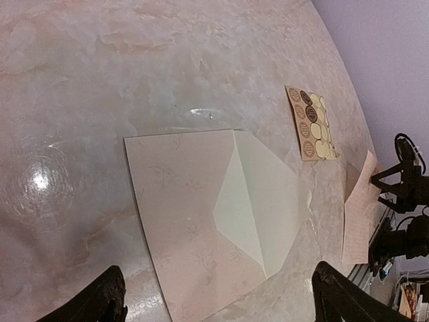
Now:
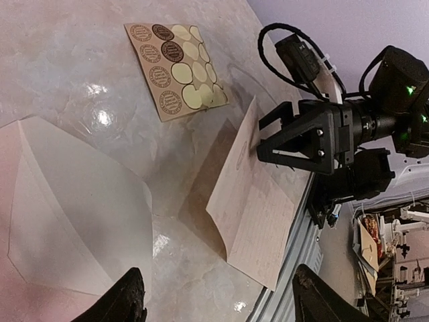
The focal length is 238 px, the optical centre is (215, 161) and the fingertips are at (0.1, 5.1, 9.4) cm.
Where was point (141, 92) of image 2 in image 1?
[293, 137]
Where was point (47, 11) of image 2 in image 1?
[243, 59]
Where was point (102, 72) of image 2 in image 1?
[275, 116]
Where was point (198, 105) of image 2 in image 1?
[322, 156]
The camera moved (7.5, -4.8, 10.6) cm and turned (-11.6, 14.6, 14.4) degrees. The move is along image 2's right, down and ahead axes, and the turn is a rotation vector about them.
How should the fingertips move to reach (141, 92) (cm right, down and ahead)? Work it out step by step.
Match in image 1: (293, 137)
Lens distortion: too large to triangulate
Estimated depth ≈ 20.1 cm
Right of the camera ≈ -6.7 cm
Down from the camera ≈ -6.2 cm
Offset = (right, down, depth) − fingertips = (-6.7, -6.2, 20.1) − (0.1, 5.1, 9.4) = (-6.8, -11.3, 10.7) cm
Is that point where the fingertips would close? no
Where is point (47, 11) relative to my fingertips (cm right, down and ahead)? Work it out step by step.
Match in image 1: (243, 59)
Lens distortion: too large to triangulate
Estimated depth ≈ 14.1 cm
Right of the camera ≈ -14.7 cm
Down from the camera ≈ -13.2 cm
Offset = (right, down, depth) − fingertips = (-14.7, -13.2, 14.1) − (0.1, 5.1, 9.4) = (-14.8, -18.3, 4.7) cm
Is that point where the fingertips would close? no
